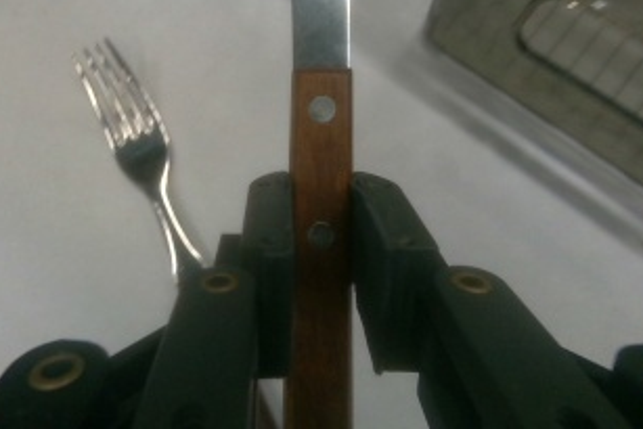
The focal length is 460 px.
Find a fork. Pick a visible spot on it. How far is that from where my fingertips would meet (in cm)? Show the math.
Where the fingertips would meet: at (316, 205), depth ≈ 11.2 cm
Fork: at (128, 114), depth ≈ 20.1 cm
Ahead = object depth − fingertip depth = 20.1 − 11.2 = 8.9 cm
Right of the fingertips ≈ -7.6 cm
Down from the fingertips ≈ -3.5 cm
Straight-line distance = √(ahead² + right² + down²) = √(8.9² + (-7.6)² + (-3.5)²) = 12.2 cm
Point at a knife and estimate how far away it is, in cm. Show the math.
Position in the image: (319, 379)
Edges: (292, 177), (348, 177)
Size in pixels = 348 − 292 = 56 px
Physical size ≈ 1.0 cm
Distance from the camera = focal length × physical size / size in pixels = 460 × 1.0 / 56 = 8.2 cm
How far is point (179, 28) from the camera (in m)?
0.210
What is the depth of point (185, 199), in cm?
19.1
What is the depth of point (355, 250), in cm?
8.5
